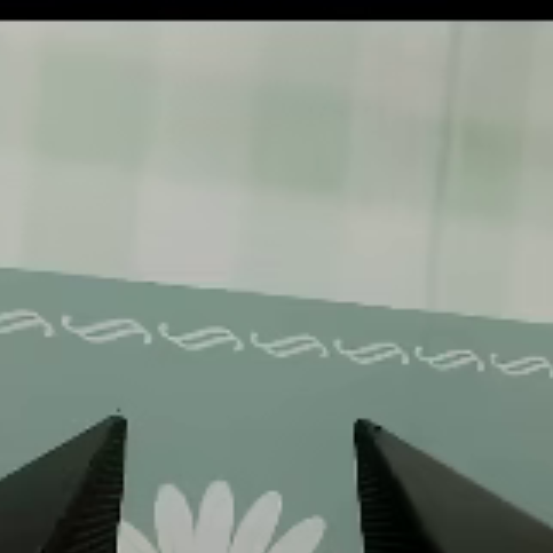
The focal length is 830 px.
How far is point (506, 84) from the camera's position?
0.347 meters

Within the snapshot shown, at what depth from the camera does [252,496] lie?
0.995ft

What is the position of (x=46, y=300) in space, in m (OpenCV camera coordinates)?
(-0.080, 0.008, 0.284)

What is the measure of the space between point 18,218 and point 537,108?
0.705 feet

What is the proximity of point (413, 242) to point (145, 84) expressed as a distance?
0.393ft

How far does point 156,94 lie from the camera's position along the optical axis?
300 mm

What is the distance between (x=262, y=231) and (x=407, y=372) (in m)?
0.081

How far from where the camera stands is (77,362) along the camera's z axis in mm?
286

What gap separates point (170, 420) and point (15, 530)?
0.718 ft

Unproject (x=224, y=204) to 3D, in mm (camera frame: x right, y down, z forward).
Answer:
(-19, -27, 307)

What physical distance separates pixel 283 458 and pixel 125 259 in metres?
0.095

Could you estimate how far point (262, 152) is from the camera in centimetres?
31.2

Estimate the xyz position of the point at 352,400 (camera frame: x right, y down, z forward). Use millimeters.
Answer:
(29, 48, 319)

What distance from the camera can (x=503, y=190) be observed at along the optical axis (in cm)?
34.5

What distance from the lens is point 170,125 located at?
0.301 m

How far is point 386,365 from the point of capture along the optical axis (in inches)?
12.76

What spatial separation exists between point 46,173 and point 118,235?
0.032m

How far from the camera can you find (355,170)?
324 millimetres
